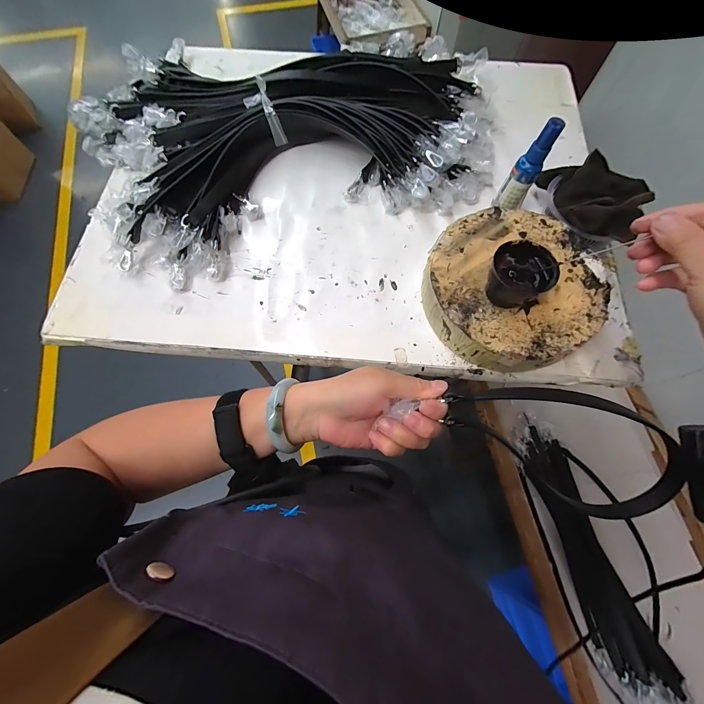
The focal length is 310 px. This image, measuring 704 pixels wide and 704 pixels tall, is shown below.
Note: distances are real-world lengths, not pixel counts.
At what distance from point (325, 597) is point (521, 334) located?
0.30 metres

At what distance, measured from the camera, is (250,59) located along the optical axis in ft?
1.95

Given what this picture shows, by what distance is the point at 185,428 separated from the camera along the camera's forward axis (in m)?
0.27

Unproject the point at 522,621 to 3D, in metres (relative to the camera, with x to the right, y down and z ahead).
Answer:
(0.481, 0.760, 0.887)

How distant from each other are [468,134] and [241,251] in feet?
1.22

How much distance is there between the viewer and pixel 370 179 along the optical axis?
1.533ft

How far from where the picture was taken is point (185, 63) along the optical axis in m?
0.56

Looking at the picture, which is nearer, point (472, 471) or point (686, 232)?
point (686, 232)

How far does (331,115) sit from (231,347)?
34.8 cm

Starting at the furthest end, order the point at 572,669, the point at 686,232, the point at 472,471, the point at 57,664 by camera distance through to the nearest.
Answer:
the point at 472,471 → the point at 572,669 → the point at 686,232 → the point at 57,664

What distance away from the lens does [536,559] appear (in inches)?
26.41

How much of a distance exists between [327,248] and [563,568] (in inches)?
32.87

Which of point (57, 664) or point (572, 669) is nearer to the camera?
point (57, 664)

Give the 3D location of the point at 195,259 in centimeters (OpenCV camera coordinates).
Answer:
(-20.6, -12.2, 41.4)

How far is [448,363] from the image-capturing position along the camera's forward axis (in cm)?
38.2

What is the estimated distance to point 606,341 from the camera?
391 mm

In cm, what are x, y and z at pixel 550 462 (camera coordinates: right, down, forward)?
(47.2, 26.5, 75.0)

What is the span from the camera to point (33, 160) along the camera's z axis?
5.317 ft

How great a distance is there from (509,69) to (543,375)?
565mm

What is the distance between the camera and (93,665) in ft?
0.37

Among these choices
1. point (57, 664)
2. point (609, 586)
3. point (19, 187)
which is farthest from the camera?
point (19, 187)

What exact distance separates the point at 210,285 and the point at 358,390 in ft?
0.93

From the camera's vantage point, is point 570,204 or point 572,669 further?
point 572,669
